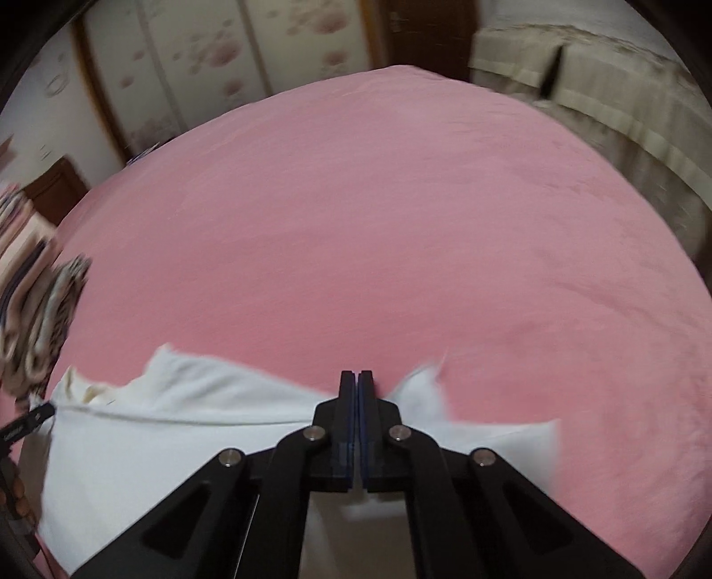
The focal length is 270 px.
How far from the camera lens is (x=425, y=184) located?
0.210 m

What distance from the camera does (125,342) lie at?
0.588ft

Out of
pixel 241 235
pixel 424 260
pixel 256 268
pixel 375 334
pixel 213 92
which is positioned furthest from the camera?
pixel 213 92

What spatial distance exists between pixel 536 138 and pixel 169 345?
446 millimetres

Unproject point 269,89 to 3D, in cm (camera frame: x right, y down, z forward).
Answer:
(-59.5, -146.9, 134.1)

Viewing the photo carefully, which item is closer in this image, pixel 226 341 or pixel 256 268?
pixel 226 341

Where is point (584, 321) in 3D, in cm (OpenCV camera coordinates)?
(13.1, 0.9, 11.6)

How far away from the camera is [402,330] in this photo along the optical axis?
0.138 metres

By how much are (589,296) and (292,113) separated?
0.638 meters

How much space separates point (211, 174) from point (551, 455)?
1.649ft

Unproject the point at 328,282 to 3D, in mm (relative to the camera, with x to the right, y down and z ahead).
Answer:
(-17, -15, 166)

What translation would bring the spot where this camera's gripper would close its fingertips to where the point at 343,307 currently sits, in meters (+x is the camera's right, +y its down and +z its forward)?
(-0.008, -0.036, 0.024)

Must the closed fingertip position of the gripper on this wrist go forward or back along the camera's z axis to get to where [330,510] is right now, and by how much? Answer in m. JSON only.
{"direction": "back", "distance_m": 0.040}

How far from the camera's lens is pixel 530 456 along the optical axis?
0.282ft

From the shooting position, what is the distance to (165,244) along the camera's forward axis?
0.833ft

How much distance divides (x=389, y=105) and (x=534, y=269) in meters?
0.423

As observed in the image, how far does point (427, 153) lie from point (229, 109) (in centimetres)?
195.8

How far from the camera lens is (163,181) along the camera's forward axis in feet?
1.456

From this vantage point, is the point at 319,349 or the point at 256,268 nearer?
the point at 319,349

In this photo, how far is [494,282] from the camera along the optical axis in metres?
0.143

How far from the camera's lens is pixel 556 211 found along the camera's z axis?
16.6 centimetres

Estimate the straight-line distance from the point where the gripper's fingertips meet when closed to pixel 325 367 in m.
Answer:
0.018

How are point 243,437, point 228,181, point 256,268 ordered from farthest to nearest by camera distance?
point 228,181 > point 256,268 > point 243,437

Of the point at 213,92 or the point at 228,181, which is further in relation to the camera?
the point at 213,92

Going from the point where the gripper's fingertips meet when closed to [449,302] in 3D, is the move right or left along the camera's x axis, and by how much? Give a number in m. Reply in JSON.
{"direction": "right", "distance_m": 0.049}

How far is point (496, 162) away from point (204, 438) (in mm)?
321

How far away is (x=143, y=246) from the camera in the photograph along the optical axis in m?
0.274
